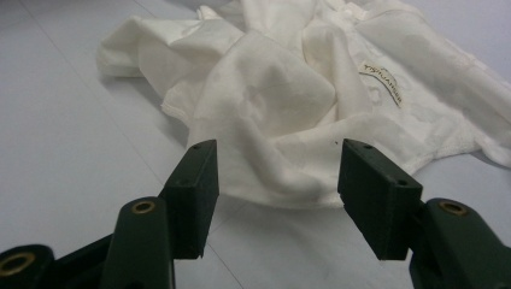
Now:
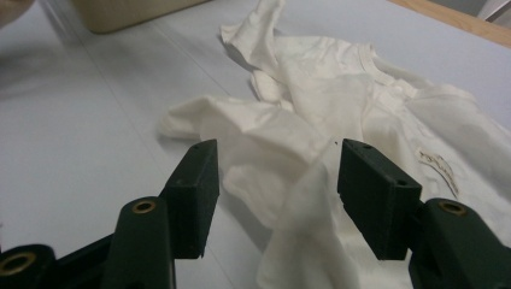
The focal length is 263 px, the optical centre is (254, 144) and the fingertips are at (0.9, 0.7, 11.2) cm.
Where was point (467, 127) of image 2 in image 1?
[410, 36]
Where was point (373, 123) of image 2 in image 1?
[312, 30]
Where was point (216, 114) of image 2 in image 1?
[151, 40]
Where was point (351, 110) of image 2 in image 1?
[295, 21]
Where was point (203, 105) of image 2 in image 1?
[134, 31]
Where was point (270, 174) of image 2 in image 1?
[199, 83]
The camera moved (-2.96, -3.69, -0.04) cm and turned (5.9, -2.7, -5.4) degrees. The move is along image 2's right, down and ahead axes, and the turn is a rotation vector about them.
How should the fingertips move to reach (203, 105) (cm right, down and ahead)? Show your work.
In image 1: (134, 31)
Lens distortion: small
With the camera's turn undone = (134, 31) rotated by (-5.9, 2.7, 5.4) degrees = (162, 54)
Shift in y = 54 - 105 = -51 px
Pixels from centre = 54 - 144 = -90 px
Depth = (focal length * move down - pixels from centre * move ahead) / shift = (263 * (-3.69) - (-90) * (-0.04)) / (-51) = (-970.47 - 3.6) / (-51) = -974.07 / (-51) = 19.1 cm
Right of the camera = (x - centre x) * depth / focal length = (203 - 254) * 19.1 / 263 = -3.7 cm
Down from the camera = (y - centre y) * depth / focal length = (105 - 144) * 19.1 / 263 = -2.8 cm
From the fingertips = (right, down, depth) - fingertips = (-3.7, -2.8, 19.1) - (0.9, 0.7, 11.2) = (-4.6, -3.5, 7.9) cm
If I closed now, would that point be between the fingertips? no
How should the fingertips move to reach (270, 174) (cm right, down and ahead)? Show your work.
In image 1: (199, 83)
Lens distortion: small
With the camera's turn undone = (199, 83) rotated by (-5.9, 2.7, 5.4) degrees = (217, 107)
Shift in y = 107 - 174 = -67 px
Pixels from centre = 107 - 144 = -37 px
Depth = (focal length * move down - pixels from centre * move ahead) / shift = (263 * (-3.69) - (-37) * (-0.04)) / (-67) = (-970.47 - 1.48) / (-67) = -971.95 / (-67) = 14.5 cm
Right of the camera = (x - centre x) * depth / focal length = (270 - 254) * 14.5 / 263 = 0.9 cm
Down from the camera = (y - centre y) * depth / focal length = (174 - 144) * 14.5 / 263 = 1.7 cm
From the fingertips = (right, down, depth) - fingertips = (0.9, 1.7, 14.5) - (0.9, 0.7, 11.2) = (0.0, 1.0, 3.3) cm
If I closed now, would that point be between the fingertips? no
